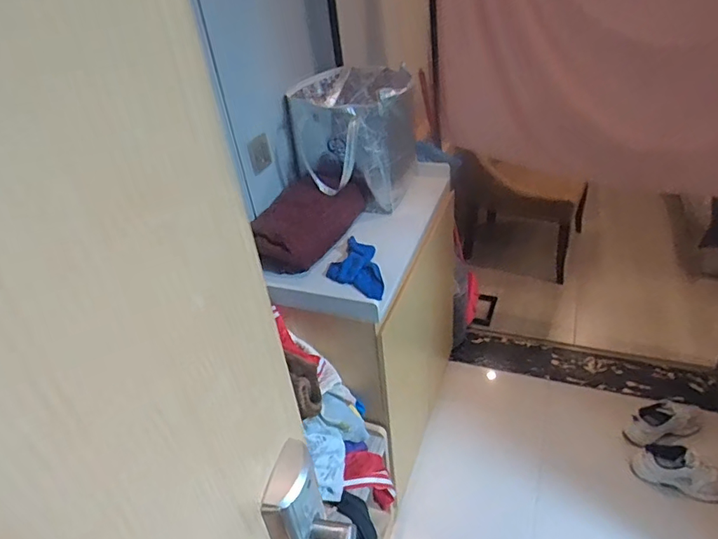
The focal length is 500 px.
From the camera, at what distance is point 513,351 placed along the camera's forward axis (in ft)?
8.189

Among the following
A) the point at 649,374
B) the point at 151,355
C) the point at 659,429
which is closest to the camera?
the point at 151,355

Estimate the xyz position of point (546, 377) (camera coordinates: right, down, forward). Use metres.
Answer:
(0.879, 0.507, 2.332)

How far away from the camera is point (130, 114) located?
10.96 inches

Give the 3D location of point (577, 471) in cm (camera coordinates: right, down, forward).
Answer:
(87.6, 81.0, 199.5)

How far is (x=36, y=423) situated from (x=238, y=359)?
7.60 inches

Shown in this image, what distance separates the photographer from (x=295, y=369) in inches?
45.01

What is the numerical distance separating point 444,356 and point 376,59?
1.350 meters

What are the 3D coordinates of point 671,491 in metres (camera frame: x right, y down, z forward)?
(1.138, 0.809, 1.815)

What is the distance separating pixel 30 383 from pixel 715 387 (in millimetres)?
2714

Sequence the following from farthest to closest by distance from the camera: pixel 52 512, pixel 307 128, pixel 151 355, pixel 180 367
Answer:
pixel 307 128 → pixel 180 367 → pixel 151 355 → pixel 52 512

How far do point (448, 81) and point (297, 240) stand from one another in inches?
63.20

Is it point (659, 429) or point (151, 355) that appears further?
point (659, 429)

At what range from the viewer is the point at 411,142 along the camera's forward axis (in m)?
1.591

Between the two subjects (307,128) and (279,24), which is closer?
(307,128)

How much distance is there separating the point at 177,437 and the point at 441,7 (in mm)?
2271

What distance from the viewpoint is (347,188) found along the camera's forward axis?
151.0 centimetres

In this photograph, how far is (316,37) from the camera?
1.753 m

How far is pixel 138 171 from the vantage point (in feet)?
0.945

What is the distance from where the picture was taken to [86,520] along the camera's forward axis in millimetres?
259

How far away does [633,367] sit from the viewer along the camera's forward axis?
2394 millimetres

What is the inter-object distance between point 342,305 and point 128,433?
912 millimetres

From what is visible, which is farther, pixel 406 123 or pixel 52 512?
pixel 406 123
